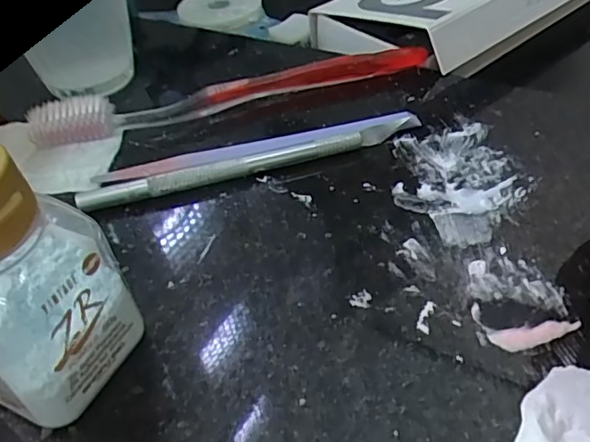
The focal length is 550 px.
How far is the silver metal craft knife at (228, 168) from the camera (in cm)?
22.5
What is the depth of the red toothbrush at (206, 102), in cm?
25.4
